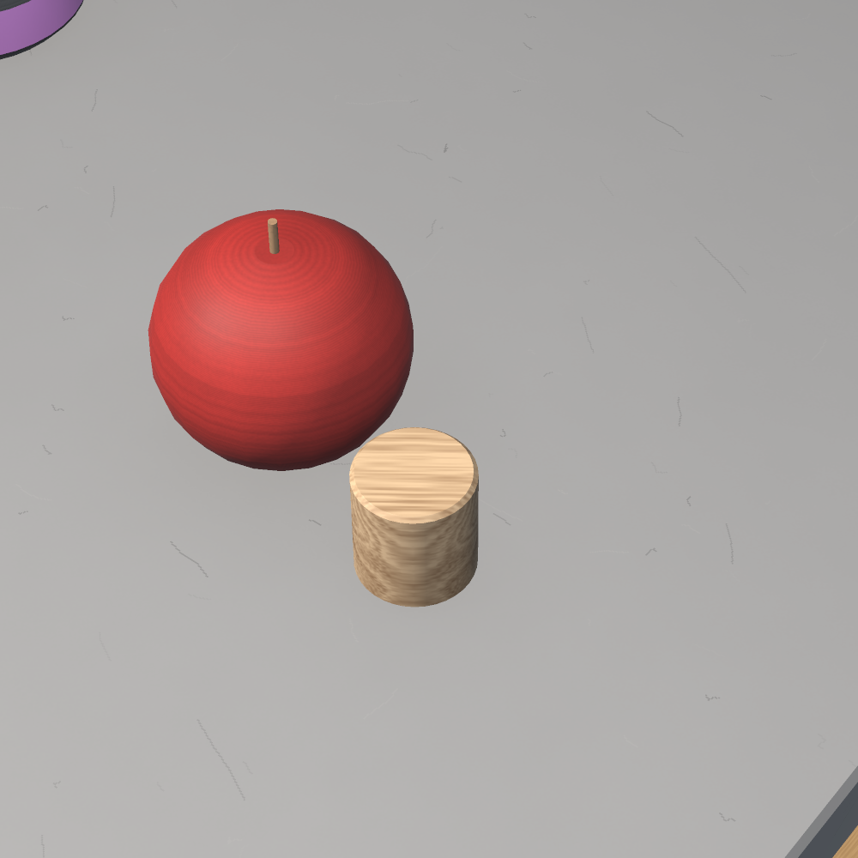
sensor-to-pixel x=330, y=260 distance:
24.6in.
spatial distance pixel x=435, y=812 to the cylinder located at x=414, y=516:
2.9in.
pixel x=456, y=82 vs the cylinder located at x=414, y=516 farther:
Pixel x=456, y=82.
